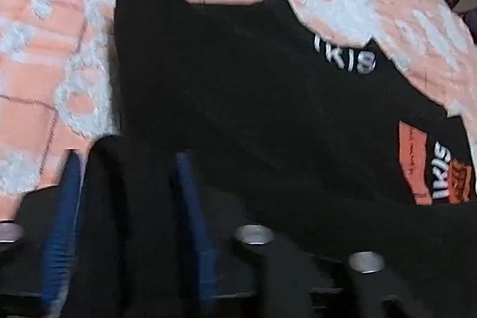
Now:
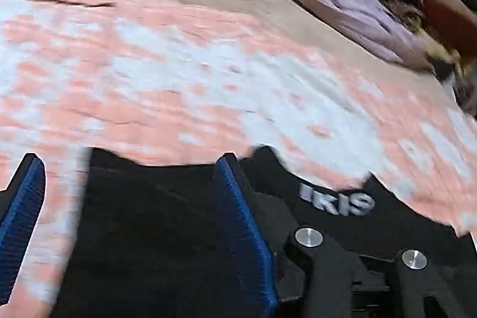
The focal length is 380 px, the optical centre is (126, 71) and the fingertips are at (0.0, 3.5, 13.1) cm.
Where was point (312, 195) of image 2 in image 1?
[322, 47]
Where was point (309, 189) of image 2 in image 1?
[318, 40]
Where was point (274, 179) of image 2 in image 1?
[287, 24]
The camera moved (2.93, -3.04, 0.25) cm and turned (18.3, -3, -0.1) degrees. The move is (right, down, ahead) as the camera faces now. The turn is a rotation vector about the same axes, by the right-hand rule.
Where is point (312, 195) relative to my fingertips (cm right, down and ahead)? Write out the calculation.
Same point in image 1: (322, 47)
Lens distortion: too large to triangulate
Depth by eye ≈ 26.1 cm
Right of the camera ≈ 14.6 cm
Down from the camera ≈ 9.8 cm
Offset = (right, down, depth) - fingertips = (14.6, 9.8, 26.1) - (0.0, 3.5, 13.1) = (14.6, 6.3, 13.0) cm
Between the fingers? no
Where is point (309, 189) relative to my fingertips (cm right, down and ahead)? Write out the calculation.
Same point in image 1: (318, 40)
Lens distortion: significant, but it mostly cancels in the depth
Corrected for the turn = (318, 40) rotated by (-18.3, 3, 0.1) degrees = (349, 164)
Shift in x = 349 - 309 = 40 px
Pixels from centre = 349 - 126 = 223 px
Depth = (focal length * move right - pixels from centre * move ahead) / shift = (380 * 2.93 - 223 * 0.25) / 40 = (1113.4 - 55.75) / 40 = 1057.65 / 40 = 26.4 cm
Right of the camera ≈ 14.4 cm
Down from the camera ≈ 9.4 cm
Offset = (right, down, depth) - fingertips = (14.4, 9.4, 26.4) - (0.0, 3.5, 13.1) = (14.4, 5.9, 13.3) cm
Between the fingers? no
